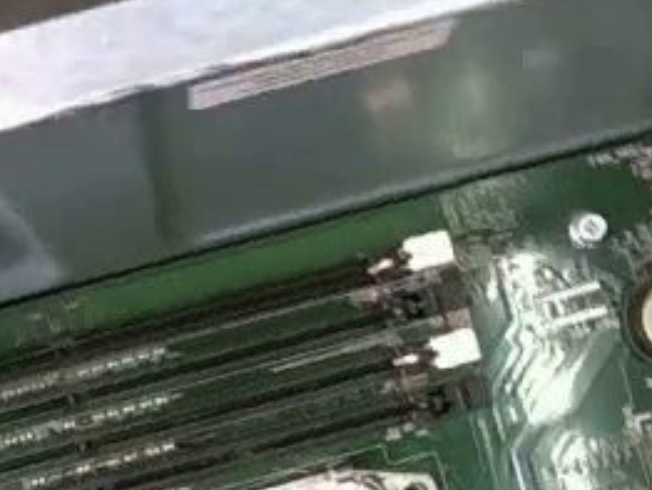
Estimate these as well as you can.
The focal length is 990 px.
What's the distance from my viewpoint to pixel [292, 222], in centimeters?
21.5 centimeters.
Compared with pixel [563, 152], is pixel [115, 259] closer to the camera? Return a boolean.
True
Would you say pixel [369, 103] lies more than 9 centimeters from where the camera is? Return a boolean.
True
